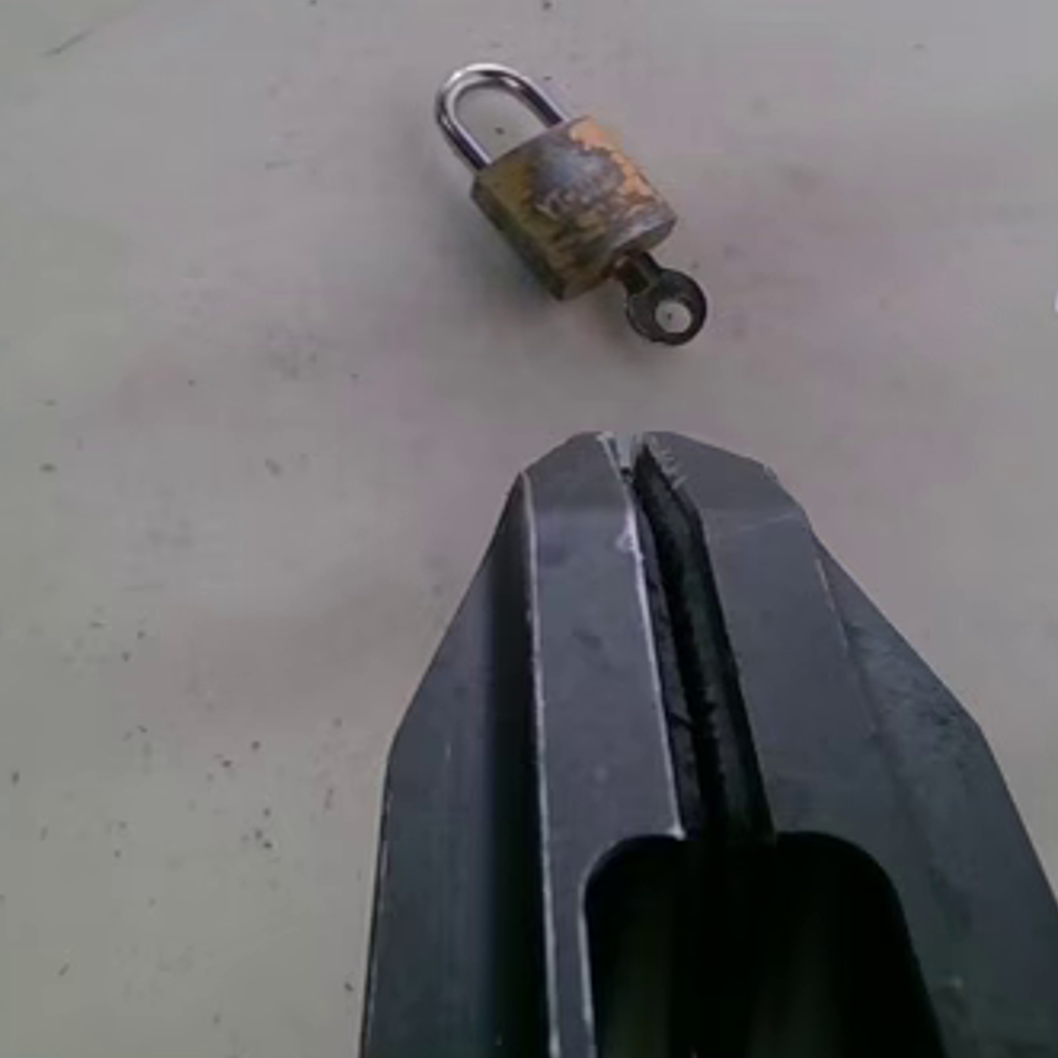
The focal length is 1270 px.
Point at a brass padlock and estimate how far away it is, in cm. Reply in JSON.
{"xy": [573, 206], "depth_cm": 19.7}
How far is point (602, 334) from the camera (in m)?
0.20
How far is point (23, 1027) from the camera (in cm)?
14.9
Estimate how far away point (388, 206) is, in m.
0.20
